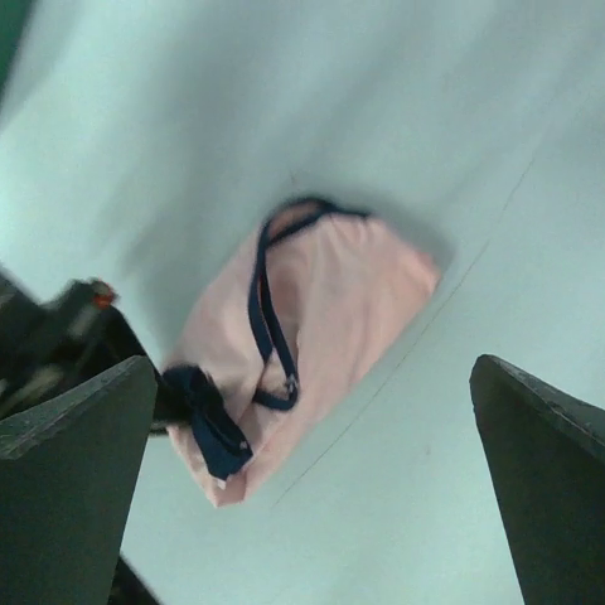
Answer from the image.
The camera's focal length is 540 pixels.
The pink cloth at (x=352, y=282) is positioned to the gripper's right.
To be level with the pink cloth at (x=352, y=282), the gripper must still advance 12.4 centimetres.
